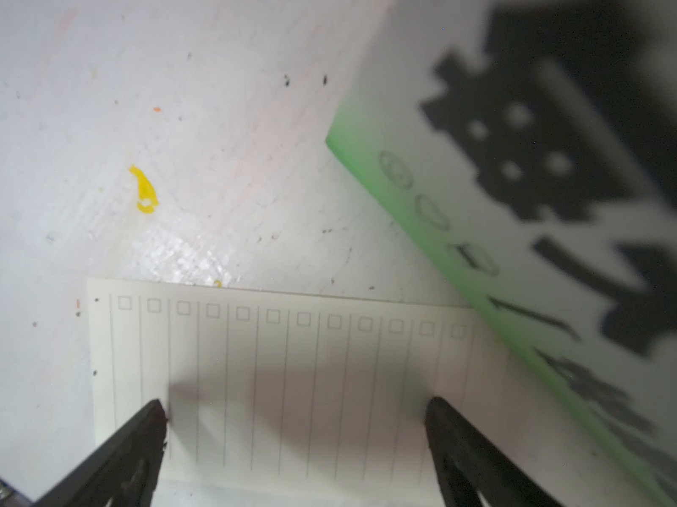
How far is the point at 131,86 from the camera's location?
77mm

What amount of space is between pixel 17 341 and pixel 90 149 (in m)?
0.069

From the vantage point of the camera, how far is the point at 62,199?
79 millimetres

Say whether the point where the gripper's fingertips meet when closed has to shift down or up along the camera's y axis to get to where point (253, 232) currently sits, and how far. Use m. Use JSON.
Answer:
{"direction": "up", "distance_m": 0.057}

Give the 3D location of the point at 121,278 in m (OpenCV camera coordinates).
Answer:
(-0.073, 0.008, 0.085)

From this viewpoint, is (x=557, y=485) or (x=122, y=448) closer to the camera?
(x=122, y=448)

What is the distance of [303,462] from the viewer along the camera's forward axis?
0.338ft

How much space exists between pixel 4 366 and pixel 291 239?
11.2cm

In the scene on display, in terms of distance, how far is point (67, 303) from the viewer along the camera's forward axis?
0.084m

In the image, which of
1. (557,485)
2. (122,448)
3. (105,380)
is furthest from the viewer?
(557,485)

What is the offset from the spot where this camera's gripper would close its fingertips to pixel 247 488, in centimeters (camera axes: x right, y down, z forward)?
(-2.1, 3.2, 0.8)

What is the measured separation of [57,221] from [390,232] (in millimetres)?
108

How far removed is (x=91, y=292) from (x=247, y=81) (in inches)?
3.24

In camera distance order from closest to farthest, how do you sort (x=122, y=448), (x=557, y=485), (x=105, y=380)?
(x=122, y=448) → (x=105, y=380) → (x=557, y=485)

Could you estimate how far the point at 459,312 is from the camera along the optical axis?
0.100 metres

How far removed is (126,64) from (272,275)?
74 millimetres

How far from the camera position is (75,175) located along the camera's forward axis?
79 mm

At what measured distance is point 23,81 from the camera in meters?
0.073

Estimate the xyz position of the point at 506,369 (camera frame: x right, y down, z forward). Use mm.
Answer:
(55, 36, 105)

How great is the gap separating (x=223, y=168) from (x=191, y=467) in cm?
10.2

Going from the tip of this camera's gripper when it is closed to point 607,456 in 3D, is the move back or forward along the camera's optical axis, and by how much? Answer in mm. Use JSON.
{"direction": "forward", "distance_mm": 20}

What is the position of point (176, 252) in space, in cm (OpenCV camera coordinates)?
(-5.3, 0.0, 8.6)

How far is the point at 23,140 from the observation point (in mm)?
75

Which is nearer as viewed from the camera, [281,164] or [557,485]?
[281,164]

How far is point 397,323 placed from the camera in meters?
0.099

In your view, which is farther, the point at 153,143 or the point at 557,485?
the point at 557,485

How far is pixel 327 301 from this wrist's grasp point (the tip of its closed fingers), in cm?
3.7
